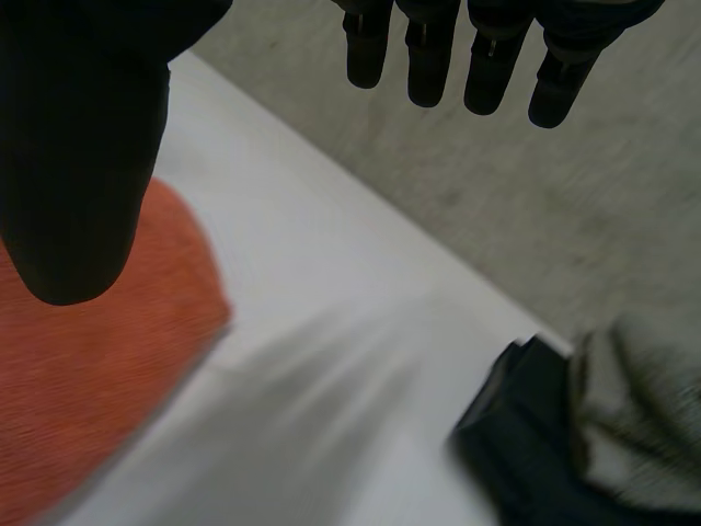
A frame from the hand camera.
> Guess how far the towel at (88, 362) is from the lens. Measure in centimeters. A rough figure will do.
21 centimeters
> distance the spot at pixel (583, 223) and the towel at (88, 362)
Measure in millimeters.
608 millimeters
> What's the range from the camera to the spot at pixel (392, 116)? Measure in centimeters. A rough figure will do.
69 centimeters
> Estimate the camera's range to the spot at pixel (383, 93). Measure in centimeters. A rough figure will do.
69 centimeters
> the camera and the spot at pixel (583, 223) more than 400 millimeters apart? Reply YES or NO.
YES
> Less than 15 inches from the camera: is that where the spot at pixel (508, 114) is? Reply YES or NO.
NO
